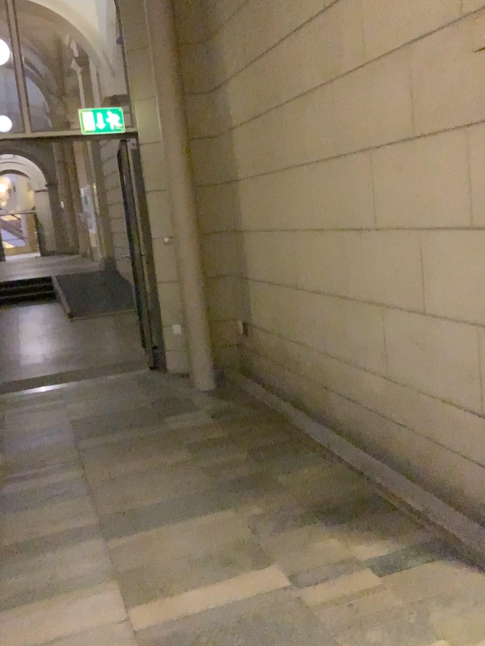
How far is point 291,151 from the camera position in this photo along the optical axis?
429 cm

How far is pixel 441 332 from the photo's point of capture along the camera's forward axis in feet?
10.0

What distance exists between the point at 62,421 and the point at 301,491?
219 centimetres

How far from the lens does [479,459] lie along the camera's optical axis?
2.91m

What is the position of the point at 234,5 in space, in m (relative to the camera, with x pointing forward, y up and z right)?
(4.89, 2.32, -0.06)

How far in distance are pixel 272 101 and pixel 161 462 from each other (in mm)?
2431

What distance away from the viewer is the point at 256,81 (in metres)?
4.67

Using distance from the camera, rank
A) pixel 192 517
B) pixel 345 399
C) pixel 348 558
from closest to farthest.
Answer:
1. pixel 348 558
2. pixel 192 517
3. pixel 345 399

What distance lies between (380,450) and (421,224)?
1314 millimetres

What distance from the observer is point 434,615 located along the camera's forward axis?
229cm

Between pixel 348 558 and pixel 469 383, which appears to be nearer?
pixel 348 558

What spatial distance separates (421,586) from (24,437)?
3.02m

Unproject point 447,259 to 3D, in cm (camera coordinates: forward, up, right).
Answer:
(291, 27, 89)

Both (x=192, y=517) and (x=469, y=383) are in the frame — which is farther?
(x=192, y=517)

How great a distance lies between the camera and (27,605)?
260cm

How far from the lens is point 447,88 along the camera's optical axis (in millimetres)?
2716

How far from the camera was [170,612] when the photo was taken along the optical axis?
2.46 m

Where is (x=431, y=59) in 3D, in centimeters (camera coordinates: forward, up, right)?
(279, 110, 79)

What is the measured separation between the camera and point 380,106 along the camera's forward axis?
321 cm

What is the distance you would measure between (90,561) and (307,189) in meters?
2.45

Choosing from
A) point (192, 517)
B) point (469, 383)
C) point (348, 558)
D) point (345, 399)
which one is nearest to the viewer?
point (348, 558)

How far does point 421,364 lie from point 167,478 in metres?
1.50

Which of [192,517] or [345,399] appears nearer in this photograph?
[192,517]
